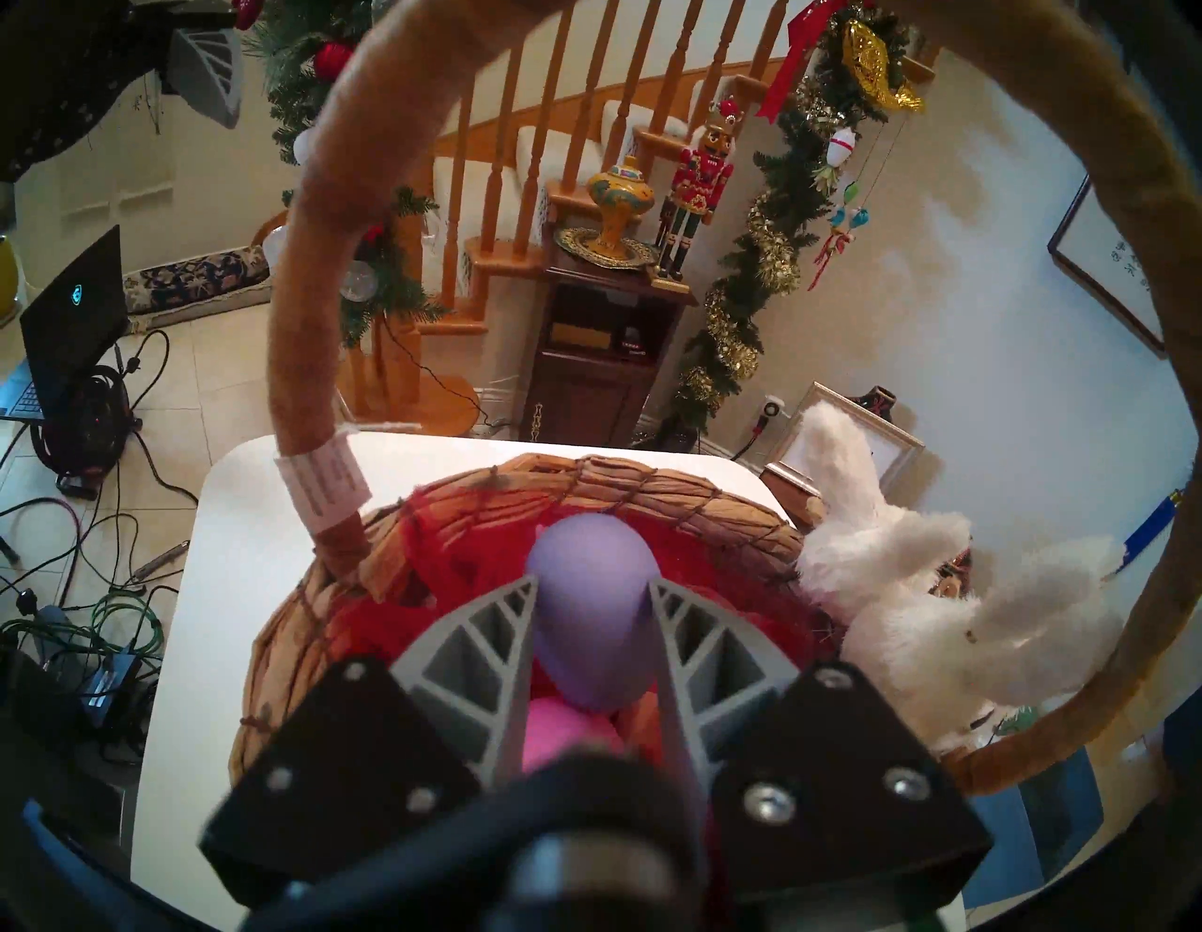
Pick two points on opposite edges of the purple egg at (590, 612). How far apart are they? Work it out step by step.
True span ≈ 5.2 cm
Endpoints: (586, 709), (595, 513)
Apparent span = √((595 - 586)² + (709 - 513)²) = 196 px
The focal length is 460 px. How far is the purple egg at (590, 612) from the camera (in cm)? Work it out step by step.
Distance = focal length × true span / apparent span = 460 × 5.2 / 196 = 12.2 cm
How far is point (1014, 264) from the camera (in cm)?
84.9
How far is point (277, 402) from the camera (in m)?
0.09
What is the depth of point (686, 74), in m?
1.00
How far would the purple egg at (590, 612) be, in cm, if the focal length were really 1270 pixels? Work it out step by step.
Distance = focal length × true span / apparent span = 1270 × 5.2 / 196 = 33.7 cm
